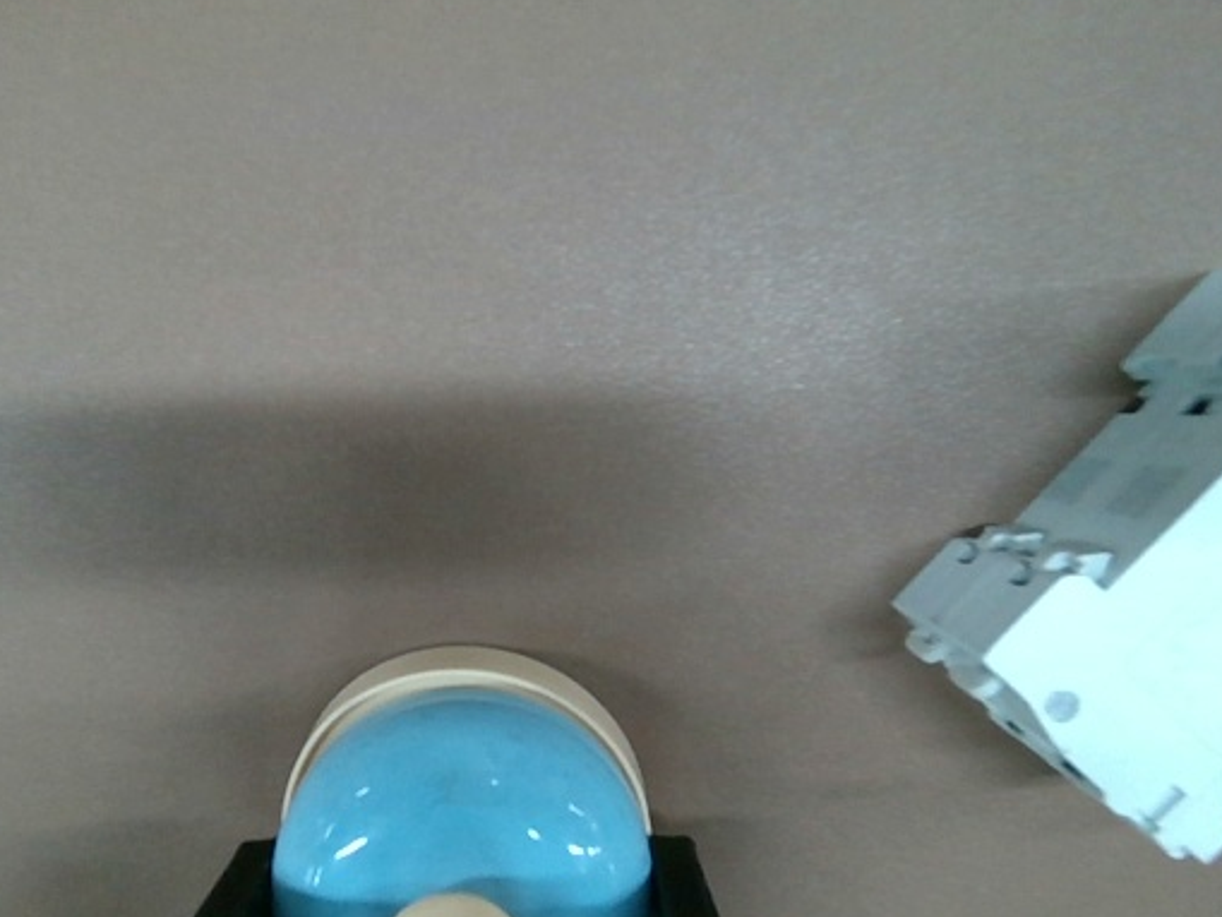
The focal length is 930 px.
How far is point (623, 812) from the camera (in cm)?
13.4
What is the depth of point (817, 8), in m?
0.140
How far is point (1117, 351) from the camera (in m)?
0.147
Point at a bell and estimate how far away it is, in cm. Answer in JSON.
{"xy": [466, 901], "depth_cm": 12.1}
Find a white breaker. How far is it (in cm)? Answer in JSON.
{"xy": [1134, 658], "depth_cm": 11.9}
